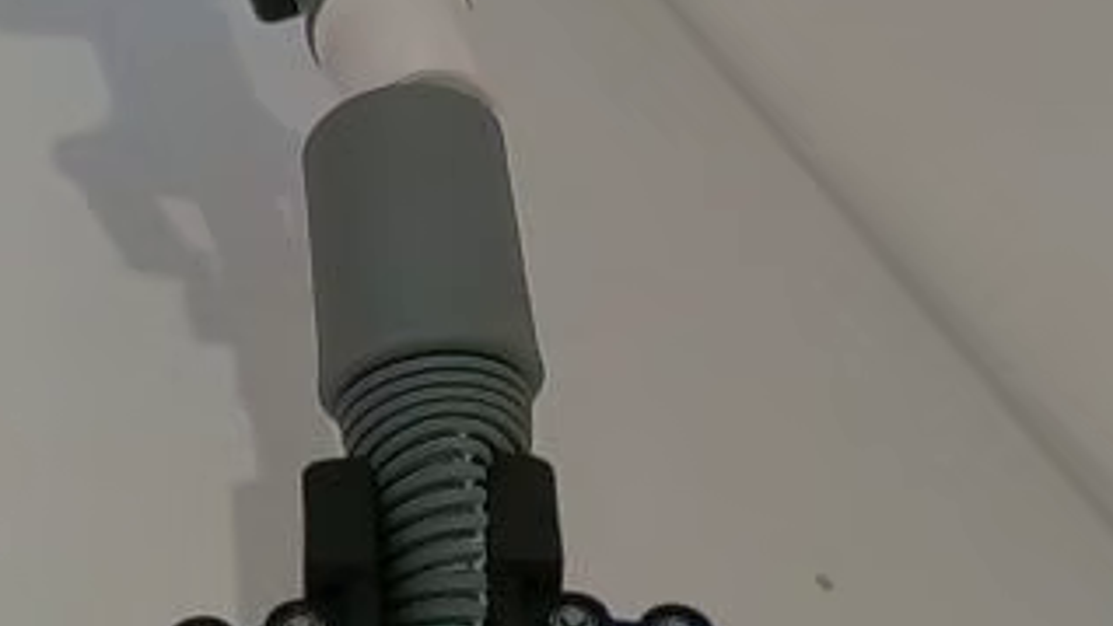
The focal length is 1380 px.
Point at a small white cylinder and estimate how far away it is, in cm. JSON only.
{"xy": [393, 15], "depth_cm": 20.5}
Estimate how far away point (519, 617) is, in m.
0.16
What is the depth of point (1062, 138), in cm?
52.2
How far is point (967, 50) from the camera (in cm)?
55.7
